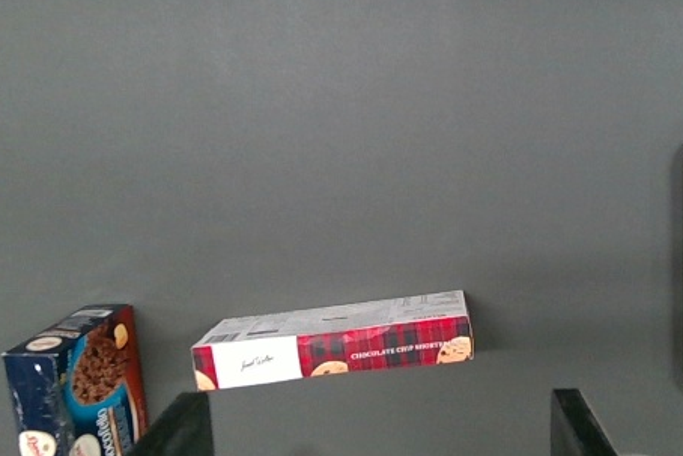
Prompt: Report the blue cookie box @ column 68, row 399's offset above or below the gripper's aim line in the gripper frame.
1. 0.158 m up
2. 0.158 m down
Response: 2.

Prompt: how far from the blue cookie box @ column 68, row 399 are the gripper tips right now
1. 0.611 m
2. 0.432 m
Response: 2.

